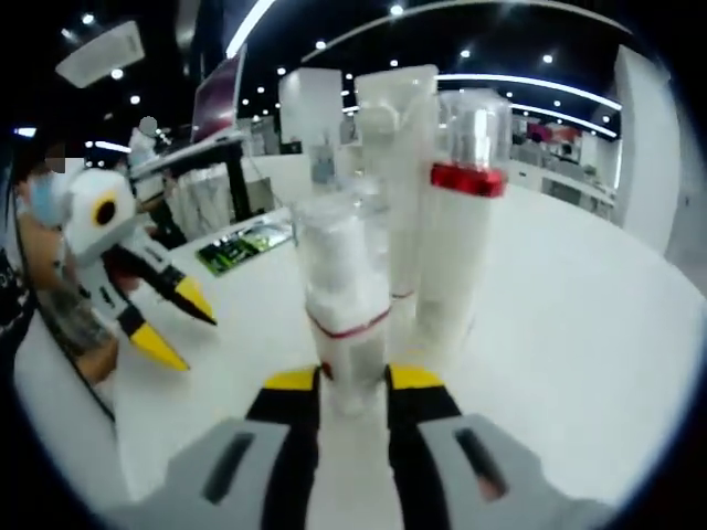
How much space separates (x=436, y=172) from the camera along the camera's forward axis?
10.1 centimetres

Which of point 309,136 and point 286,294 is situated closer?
point 286,294

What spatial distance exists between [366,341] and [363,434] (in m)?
0.08

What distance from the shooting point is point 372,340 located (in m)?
0.08

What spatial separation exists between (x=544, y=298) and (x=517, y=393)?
0.13 metres

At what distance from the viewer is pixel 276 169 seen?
1804mm

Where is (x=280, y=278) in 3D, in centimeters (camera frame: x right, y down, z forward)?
(-8.4, 1.7, 25.5)

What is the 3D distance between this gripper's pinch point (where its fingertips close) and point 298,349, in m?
0.07

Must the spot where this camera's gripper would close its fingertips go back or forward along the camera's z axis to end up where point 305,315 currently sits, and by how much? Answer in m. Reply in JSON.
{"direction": "forward", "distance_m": 0.073}

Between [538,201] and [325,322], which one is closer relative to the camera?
[325,322]

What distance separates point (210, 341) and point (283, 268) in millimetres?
128

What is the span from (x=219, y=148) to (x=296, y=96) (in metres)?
3.84

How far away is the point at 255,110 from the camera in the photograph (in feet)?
11.84

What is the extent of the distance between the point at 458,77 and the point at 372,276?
5.44 metres

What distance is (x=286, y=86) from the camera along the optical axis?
307.1 centimetres

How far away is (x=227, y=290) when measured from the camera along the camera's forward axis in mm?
236

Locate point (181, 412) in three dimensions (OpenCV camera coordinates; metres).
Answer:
(-0.127, 0.110, 0.107)

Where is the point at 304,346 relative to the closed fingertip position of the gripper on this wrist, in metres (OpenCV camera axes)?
(-0.050, 0.010, 0.044)

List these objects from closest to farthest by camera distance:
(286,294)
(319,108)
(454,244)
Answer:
(454,244), (286,294), (319,108)

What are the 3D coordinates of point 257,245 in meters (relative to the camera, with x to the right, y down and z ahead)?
(-0.146, -0.027, 0.330)

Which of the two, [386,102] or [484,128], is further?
[386,102]

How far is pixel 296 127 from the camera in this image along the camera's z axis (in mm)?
3400

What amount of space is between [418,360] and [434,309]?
0.05 meters

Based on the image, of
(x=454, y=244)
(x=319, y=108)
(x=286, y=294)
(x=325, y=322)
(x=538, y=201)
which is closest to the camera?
(x=325, y=322)

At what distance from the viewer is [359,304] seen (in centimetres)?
7.3

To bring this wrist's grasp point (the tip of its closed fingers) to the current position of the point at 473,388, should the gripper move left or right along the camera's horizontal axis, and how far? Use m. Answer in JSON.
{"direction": "right", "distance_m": 0.070}

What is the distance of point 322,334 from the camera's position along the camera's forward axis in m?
0.08
